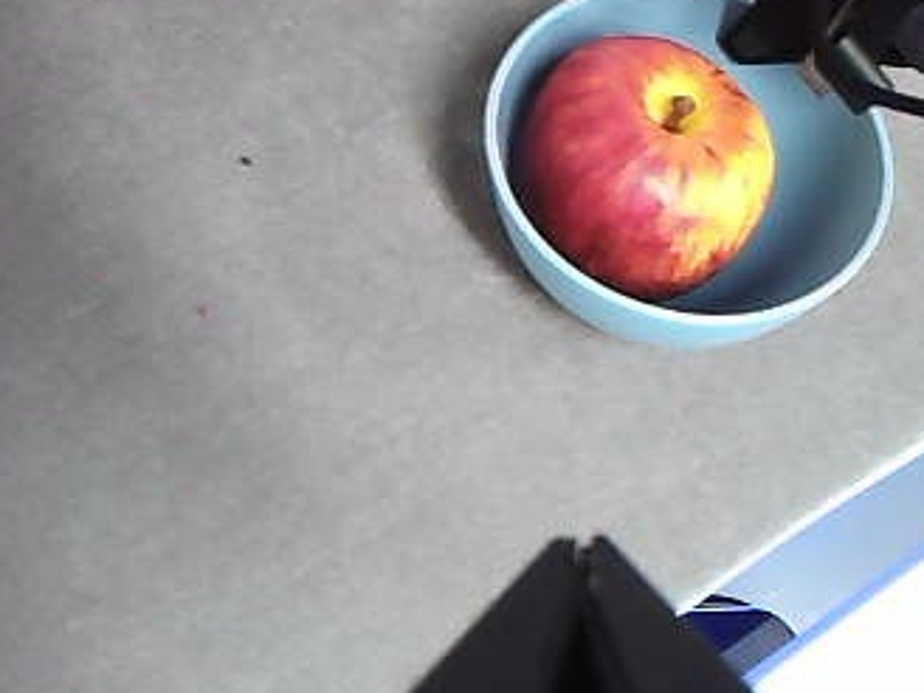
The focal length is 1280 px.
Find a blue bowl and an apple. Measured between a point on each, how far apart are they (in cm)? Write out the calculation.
Blue bowl: at (818, 235), depth ~ 39.6 cm
Apple: at (643, 150), depth ~ 35.7 cm
Gap in the image plane ~ 6.0 cm
Depth gap = 39.6 - 35.7 = 3.9 cm
Distance = sqrt(gap in the image plane**2 + depth gap**2) = sqrt(6.0**2 + 3.9**2) = 7.2 cm
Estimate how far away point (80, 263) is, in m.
0.360
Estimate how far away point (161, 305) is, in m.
0.363
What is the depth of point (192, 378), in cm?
36.0
